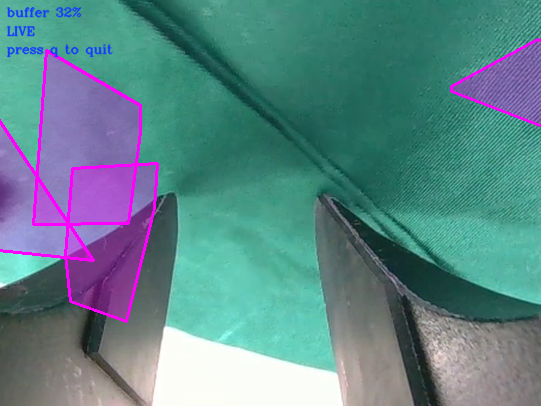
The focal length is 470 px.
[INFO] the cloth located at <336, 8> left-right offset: right: 2 centimetres
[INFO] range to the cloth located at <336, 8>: 11 centimetres
